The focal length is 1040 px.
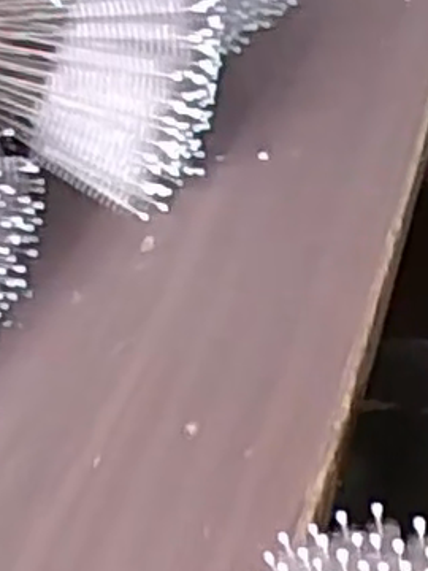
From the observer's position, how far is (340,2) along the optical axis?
0.547 m

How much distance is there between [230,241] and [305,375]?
0.275 ft

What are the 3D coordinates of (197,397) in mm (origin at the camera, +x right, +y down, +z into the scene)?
(-6, 40, 374)

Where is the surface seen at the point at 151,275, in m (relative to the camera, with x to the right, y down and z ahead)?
(-0.025, -0.004, 0.428)

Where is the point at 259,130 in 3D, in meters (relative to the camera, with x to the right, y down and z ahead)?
(0.021, -0.070, 0.474)

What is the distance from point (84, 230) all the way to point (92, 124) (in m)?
0.049

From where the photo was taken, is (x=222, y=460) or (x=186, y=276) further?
(x=186, y=276)

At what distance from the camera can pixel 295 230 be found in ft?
1.429

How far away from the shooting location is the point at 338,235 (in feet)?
1.404

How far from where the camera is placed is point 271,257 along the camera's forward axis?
0.426 m

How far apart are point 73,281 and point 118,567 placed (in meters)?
0.137

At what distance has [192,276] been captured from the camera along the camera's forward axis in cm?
42.6

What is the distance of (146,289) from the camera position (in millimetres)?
423

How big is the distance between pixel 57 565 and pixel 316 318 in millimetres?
131

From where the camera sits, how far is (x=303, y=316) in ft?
1.304

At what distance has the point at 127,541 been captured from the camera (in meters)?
0.339

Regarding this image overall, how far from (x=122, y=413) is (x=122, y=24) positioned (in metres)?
0.161

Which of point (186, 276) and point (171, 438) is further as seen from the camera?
point (186, 276)

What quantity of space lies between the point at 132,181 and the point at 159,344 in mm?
71

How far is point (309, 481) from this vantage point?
34.4cm
